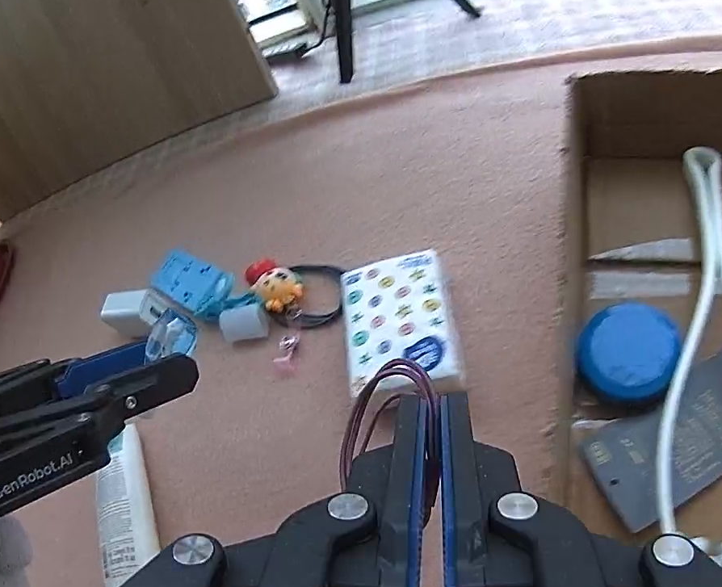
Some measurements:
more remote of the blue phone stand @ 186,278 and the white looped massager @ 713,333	the blue phone stand
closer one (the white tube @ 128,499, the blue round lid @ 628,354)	the blue round lid
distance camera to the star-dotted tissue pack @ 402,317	24 centimetres
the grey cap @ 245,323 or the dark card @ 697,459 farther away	the grey cap
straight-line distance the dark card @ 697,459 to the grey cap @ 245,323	25 centimetres
